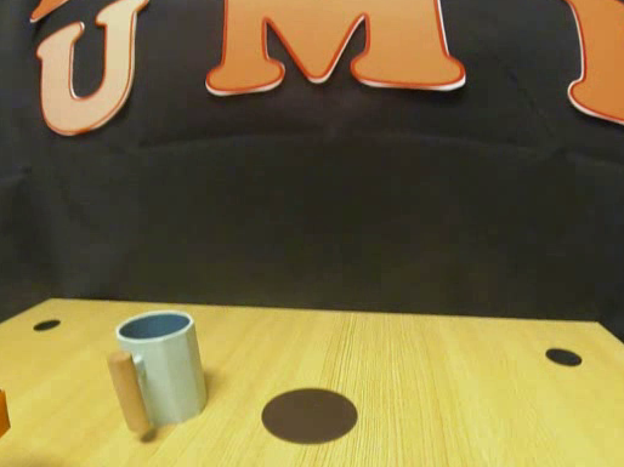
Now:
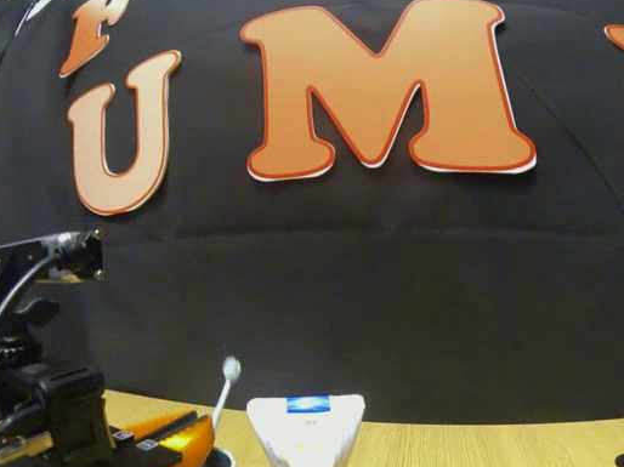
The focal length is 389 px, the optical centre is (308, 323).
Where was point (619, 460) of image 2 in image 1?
[550, 353]
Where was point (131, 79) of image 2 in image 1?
[101, 17]
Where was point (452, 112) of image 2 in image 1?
[391, 38]
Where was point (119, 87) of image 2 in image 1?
[89, 25]
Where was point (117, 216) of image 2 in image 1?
[81, 134]
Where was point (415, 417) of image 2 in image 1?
[360, 307]
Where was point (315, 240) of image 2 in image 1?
[264, 146]
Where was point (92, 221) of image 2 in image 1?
[58, 141]
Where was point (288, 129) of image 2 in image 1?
[243, 51]
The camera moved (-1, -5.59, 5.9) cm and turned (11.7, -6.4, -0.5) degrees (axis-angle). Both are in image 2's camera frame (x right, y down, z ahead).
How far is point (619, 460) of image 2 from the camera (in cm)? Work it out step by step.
Same point in image 1: (550, 353)
Lens distortion: too large to triangulate
Depth ≈ 32.9 cm
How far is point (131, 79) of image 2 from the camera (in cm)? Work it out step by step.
Same point in image 1: (101, 17)
Lens distortion: too large to triangulate
Depth ≈ 48.9 cm
